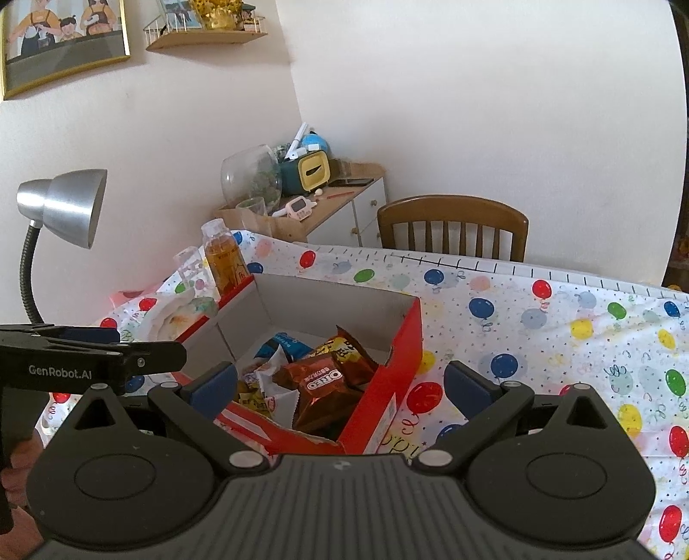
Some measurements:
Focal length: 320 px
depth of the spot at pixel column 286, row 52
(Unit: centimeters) That's 108.8 centimeters.
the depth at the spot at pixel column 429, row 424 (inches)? Estimated at 13.3 inches.
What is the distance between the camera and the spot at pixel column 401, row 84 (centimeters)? About 100.1 centimeters.
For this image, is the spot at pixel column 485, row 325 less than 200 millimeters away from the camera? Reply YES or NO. NO
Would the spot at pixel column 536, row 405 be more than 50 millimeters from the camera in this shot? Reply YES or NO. YES
